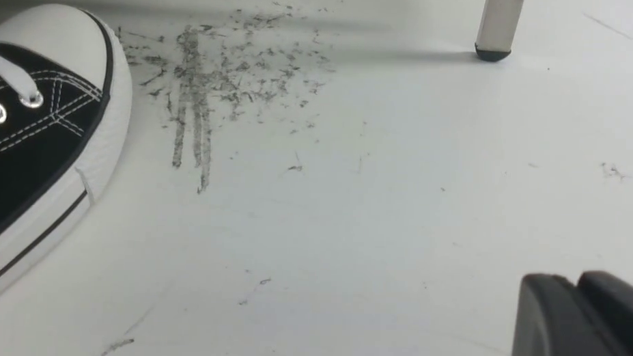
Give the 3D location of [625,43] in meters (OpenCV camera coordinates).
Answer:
(0.206, -0.090, 0.413)

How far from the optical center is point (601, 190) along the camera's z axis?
0.314 m

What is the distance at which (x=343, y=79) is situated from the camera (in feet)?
1.221

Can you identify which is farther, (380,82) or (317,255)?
(380,82)

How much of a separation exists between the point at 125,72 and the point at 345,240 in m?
0.142

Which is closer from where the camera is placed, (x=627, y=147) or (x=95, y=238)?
(x=95, y=238)

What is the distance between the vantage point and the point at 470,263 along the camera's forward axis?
0.277 meters

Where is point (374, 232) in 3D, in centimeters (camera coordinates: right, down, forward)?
(2.7, 2.5, 28.7)

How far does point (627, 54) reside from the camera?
0.403 meters

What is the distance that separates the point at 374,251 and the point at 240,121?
0.366 ft

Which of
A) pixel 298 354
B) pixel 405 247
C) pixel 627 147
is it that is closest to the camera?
pixel 298 354

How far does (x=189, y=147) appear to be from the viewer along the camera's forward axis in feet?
1.059

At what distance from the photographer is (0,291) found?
255 millimetres

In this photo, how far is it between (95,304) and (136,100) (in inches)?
5.33

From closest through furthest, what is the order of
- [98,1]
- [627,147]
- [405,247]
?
[405,247] < [627,147] < [98,1]

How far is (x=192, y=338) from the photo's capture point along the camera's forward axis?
24.5cm

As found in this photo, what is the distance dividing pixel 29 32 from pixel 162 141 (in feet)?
0.262

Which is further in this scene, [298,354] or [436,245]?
[436,245]

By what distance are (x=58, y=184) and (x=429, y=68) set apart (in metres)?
0.226

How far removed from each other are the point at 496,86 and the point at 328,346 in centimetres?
20.4

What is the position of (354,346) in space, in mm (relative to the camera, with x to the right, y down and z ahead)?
(15, 67, 245)

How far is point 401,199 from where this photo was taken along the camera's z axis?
0.303 metres

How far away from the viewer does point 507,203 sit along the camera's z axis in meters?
0.304
